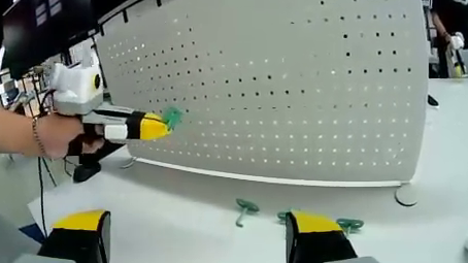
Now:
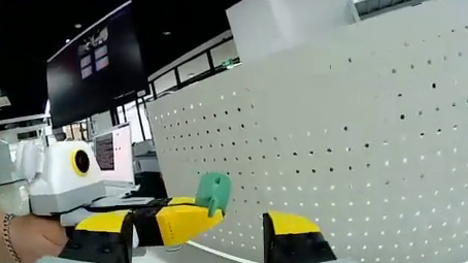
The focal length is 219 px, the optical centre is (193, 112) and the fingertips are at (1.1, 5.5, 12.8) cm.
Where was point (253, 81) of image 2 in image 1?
[194, 11]
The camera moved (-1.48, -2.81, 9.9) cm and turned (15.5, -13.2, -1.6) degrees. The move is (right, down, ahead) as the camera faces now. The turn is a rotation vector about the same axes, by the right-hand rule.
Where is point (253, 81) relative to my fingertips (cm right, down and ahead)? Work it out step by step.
Match in image 1: (194, 11)
Lens distortion: too large to triangulate
Depth by eye ~ 30.8 cm
Right of the camera ~ 8.7 cm
Down from the camera ~ -4.4 cm
Offset = (right, down, depth) - fingertips = (8.7, -4.4, 30.8) - (1.1, 5.5, 12.8) = (7.6, -9.9, 18.0) cm
Would the fingertips close on that exact spot? no
